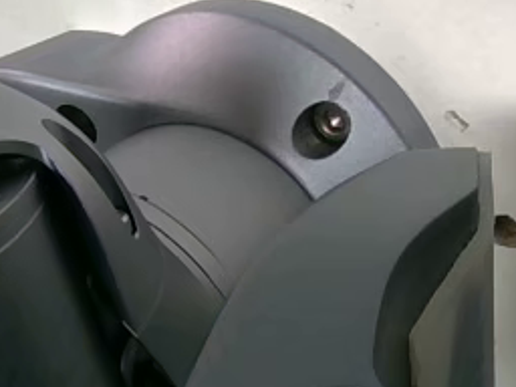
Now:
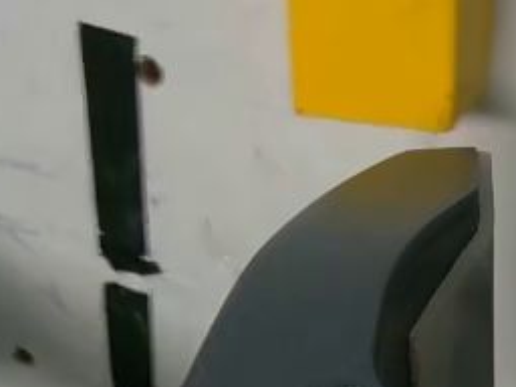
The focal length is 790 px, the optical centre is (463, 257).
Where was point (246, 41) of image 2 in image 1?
out of view
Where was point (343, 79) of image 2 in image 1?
out of view
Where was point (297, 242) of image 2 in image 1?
on the gripper
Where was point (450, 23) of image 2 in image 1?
out of view
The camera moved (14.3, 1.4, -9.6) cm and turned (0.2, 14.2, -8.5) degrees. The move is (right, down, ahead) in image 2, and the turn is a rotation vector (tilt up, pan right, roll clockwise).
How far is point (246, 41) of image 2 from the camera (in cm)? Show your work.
In image 1: out of view, so can't triangulate
Depth ~ 22.6 cm
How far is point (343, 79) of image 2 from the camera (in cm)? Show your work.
In image 1: out of view, so can't triangulate
Depth ~ 17.9 cm
